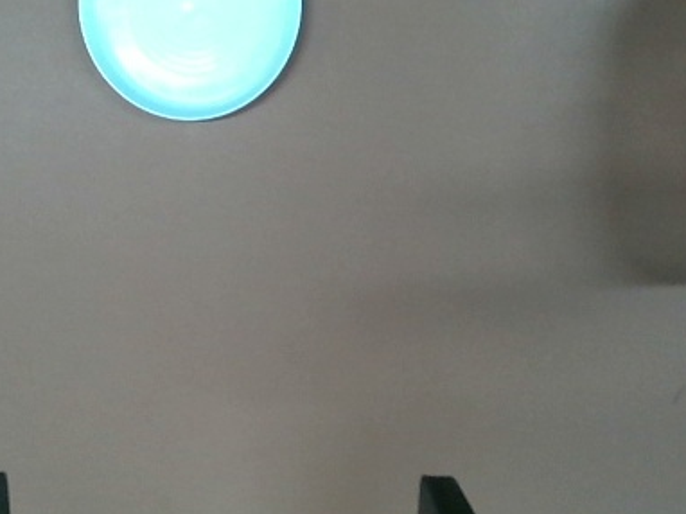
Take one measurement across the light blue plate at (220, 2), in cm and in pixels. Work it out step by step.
True size ≈ 18.4 cm
Endpoints: (79, 2), (300, 2)
Size in the image = 300 − 79 = 221 px
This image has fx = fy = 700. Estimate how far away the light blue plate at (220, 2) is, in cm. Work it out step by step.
Depth = focal length × true size / size in the image = 700 × 18.4 / 221 = 58.3 cm
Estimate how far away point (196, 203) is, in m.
0.619
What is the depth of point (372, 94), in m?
0.591
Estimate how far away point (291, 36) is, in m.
0.572
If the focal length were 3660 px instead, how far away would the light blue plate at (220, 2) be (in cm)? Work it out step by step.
Depth = focal length × true size / size in the image = 3660 × 18.4 / 221 = 304.7 cm
